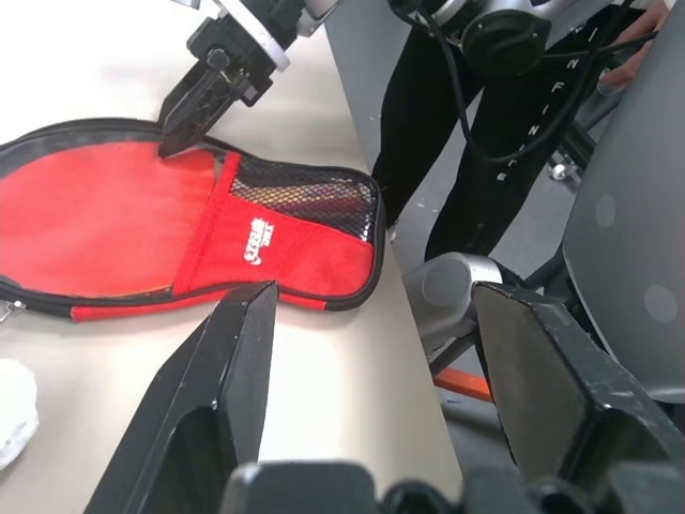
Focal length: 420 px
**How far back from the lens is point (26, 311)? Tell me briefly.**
Point (26, 311) has a depth from the camera of 9.2 in.

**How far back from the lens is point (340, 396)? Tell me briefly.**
Point (340, 396) has a depth from the camera of 9.6 in.

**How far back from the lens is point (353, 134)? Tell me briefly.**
Point (353, 134) has a depth from the camera of 15.8 in.

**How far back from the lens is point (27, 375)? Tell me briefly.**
Point (27, 375) has a depth from the camera of 7.8 in.

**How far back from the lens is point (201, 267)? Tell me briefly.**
Point (201, 267) has a depth from the camera of 10.2 in.

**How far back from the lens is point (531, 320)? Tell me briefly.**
Point (531, 320) has a depth from the camera of 3.0 in.

